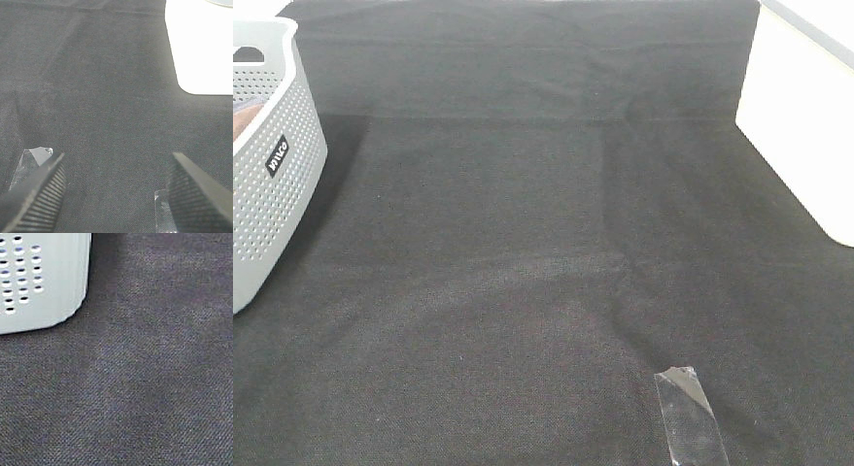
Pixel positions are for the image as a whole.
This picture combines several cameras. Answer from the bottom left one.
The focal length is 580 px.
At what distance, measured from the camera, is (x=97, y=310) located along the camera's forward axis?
1.458 ft

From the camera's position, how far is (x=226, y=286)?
0.465 metres

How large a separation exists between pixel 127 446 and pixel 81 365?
6.7cm

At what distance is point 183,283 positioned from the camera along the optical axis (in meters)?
0.464

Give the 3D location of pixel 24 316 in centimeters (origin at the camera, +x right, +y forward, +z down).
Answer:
(-6.5, 40.5, -2.3)

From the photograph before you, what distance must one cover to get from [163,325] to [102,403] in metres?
0.081

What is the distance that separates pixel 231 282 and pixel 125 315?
93 mm

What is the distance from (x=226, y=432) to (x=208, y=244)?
17.2 centimetres

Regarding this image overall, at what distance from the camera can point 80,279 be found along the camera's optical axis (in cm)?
40.6

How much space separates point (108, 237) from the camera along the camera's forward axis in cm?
48.9

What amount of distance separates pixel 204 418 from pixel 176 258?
145 mm

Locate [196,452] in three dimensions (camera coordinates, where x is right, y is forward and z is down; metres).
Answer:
(0.051, 0.387, 0.065)

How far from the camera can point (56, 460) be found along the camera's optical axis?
14.89 inches

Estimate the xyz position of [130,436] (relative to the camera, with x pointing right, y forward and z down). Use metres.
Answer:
(0.009, 0.390, 0.056)

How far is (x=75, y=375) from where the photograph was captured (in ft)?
1.354

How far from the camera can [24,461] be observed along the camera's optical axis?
0.376 m

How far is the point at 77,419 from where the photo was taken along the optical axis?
0.394m
